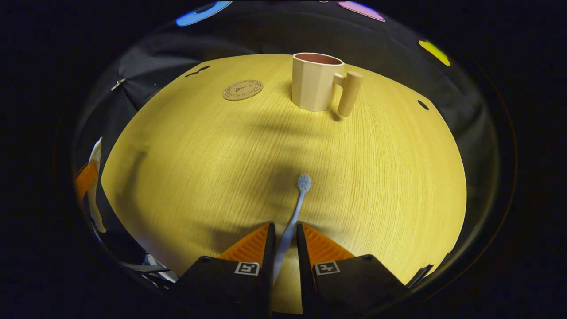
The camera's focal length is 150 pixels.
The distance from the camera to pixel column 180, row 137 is 21 cm.
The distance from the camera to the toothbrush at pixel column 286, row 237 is 14 cm.
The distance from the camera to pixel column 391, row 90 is 29 cm.
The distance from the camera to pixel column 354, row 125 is 22 cm.
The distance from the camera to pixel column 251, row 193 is 17 cm.
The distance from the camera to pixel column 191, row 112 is 25 cm.
